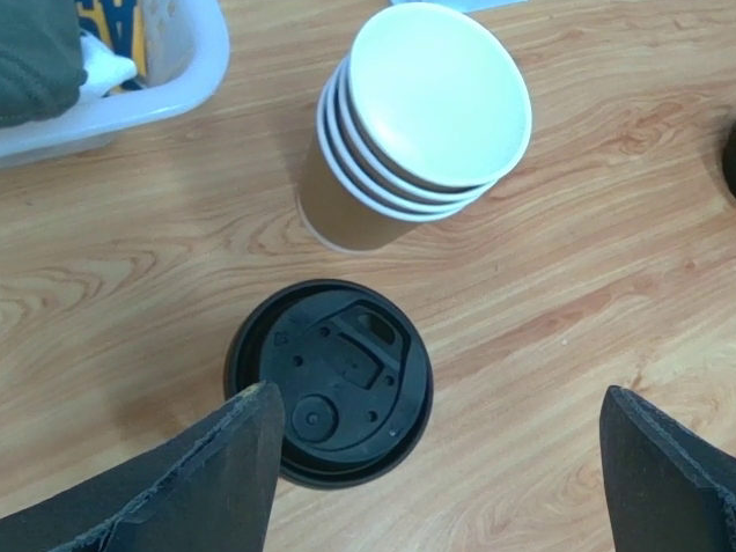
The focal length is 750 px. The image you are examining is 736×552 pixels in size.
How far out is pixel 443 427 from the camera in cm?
42.7

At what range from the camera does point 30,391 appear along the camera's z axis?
364 millimetres

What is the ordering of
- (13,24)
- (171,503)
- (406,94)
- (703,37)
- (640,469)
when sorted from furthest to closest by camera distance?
(703,37)
(406,94)
(13,24)
(640,469)
(171,503)

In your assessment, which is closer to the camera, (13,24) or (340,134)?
(13,24)

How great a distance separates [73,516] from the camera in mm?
85

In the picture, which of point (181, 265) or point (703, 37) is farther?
point (703, 37)

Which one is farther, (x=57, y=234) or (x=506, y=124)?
(x=57, y=234)

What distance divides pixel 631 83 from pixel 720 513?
53.7 centimetres

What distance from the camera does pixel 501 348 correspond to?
0.456 m

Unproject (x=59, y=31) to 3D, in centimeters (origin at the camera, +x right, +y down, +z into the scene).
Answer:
(-11.3, -9.0, 29.5)

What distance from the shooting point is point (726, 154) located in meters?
0.564

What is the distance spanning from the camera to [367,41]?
1.065 ft

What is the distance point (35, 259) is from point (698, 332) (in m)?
0.419

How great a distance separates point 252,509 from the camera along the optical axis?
129 mm

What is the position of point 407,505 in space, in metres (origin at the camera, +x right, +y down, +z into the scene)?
(0.022, 0.126, 0.406)

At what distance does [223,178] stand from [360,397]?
176 millimetres

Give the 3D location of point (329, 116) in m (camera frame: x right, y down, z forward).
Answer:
(-0.016, -0.070, 0.341)

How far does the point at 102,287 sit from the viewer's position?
39.0 cm

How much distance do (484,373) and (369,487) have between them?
99 mm

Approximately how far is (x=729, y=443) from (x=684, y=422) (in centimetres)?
4.1

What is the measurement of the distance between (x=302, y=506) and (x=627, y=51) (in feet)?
1.371

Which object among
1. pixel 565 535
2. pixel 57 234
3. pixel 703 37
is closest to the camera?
pixel 57 234

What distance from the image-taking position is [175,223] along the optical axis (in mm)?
412
